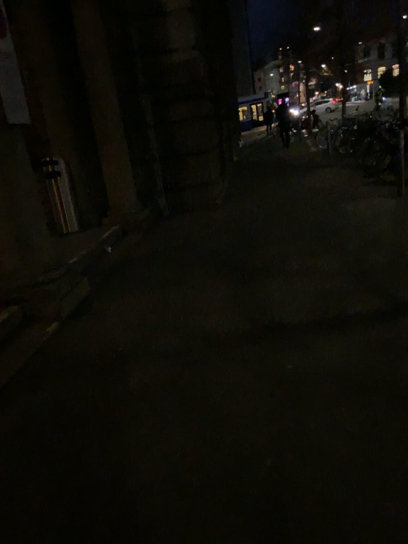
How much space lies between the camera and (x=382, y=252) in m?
4.25

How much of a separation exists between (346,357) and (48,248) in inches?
101

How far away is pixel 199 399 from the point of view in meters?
2.44

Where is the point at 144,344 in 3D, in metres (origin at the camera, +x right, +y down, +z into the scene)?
(-0.41, 0.54, 3.12)

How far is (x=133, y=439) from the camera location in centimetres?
218

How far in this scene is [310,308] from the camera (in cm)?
336

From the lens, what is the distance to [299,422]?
2.16m

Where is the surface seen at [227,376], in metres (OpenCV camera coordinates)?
(0.14, 0.64, 2.62)

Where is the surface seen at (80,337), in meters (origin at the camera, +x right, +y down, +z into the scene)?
(-0.91, 0.53, 3.34)

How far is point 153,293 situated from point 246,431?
206 centimetres

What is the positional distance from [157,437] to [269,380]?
0.72 m

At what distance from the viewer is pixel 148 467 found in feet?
6.54

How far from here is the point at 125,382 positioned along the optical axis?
2682mm

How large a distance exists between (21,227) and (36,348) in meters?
1.02

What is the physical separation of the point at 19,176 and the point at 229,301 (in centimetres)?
193

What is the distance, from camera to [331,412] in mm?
2203

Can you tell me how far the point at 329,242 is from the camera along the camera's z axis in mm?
4801
